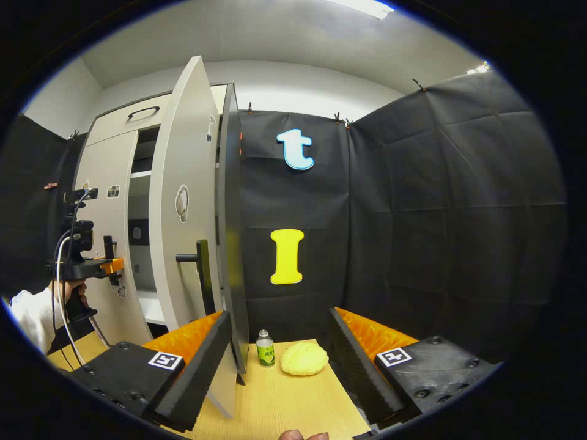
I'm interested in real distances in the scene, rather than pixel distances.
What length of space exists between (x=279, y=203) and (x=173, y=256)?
923 millimetres

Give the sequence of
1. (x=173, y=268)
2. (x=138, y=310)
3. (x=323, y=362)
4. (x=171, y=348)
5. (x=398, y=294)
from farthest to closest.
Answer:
(x=398, y=294), (x=323, y=362), (x=138, y=310), (x=173, y=268), (x=171, y=348)

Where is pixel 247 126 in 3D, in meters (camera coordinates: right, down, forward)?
(-0.275, -0.667, 1.072)

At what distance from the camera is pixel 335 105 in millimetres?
1321

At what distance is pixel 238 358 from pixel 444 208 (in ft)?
3.185

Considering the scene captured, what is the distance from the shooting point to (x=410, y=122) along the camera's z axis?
0.746 metres

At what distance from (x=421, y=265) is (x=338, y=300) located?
0.652 m

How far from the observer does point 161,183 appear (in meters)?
0.169

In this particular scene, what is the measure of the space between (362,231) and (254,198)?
2.187ft

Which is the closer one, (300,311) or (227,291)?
(227,291)

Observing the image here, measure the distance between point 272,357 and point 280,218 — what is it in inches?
31.66

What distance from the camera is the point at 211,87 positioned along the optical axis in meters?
0.450

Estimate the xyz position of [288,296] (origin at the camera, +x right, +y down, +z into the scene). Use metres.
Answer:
(-0.020, 0.513, 1.079)

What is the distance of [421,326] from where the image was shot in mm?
624

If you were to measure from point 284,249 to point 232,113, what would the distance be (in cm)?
82.5

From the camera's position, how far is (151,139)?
18.96 inches

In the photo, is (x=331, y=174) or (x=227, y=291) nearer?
(x=227, y=291)

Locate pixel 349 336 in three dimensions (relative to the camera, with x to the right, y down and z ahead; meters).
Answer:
(0.035, 0.078, 0.094)

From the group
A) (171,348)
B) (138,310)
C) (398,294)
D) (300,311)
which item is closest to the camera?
(171,348)

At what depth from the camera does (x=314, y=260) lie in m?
1.144

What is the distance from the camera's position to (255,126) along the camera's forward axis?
1087 millimetres

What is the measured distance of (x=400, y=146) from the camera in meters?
0.844

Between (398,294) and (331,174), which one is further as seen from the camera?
(331,174)
